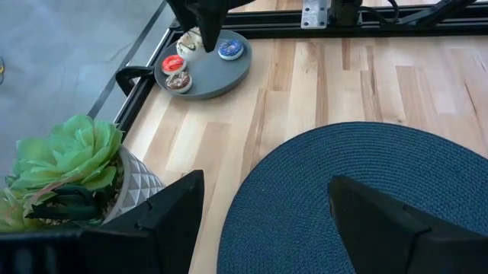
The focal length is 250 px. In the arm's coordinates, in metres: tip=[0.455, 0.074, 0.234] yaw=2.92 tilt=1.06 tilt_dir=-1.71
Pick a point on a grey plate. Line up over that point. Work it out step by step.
Grey plate: pixel (217, 74)
Spot straight below the gripper: below the image
Gap right in the image ~ -0.090 m
Gap up in the image ~ 0.342 m
Image right, in the arm's axes = (cos(yaw), sin(yaw)) = (cos(2.92), sin(2.92)) = (-0.976, 0.220)
Image up, in the arm's axes = (-sin(yaw), cos(yaw)) = (-0.220, -0.976)
Move = gap right * image right + gap up * image up = -0.090 * (-0.976, 0.220) + 0.342 * (-0.220, -0.976) = (0.013, -0.354) m
Target = tip + move = (0.455, 0.074) + (0.013, -0.354) = (0.468, -0.280) m
Distance to move = sqrt(0.013**2 + (-0.354)**2) = 0.354 m
Lined up already (within 0.02 m)? 0.354 >= 0.02, so no
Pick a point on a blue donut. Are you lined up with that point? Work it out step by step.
Blue donut: pixel (231, 46)
Spot straight below the gripper: below the image
Gap right in the image ~ -0.063 m
Gap up in the image ~ 0.406 m
Image right, in the arm's axes = (cos(yaw), sin(yaw)) = (cos(2.92), sin(2.92)) = (-0.976, 0.220)
Image up, in the arm's axes = (-sin(yaw), cos(yaw)) = (-0.220, -0.976)
Move = gap right * image right + gap up * image up = -0.063 * (-0.976, 0.220) + 0.406 * (-0.220, -0.976) = (-0.028, -0.410) m
Target = tip + move = (0.455, 0.074) + (-0.028, -0.410) = (0.427, -0.336) m
Distance to move = sqrt((-0.028)**2 + (-0.410)**2) = 0.411 m
Lined up (within 0.02 m)? 0.411 >= 0.02, so no
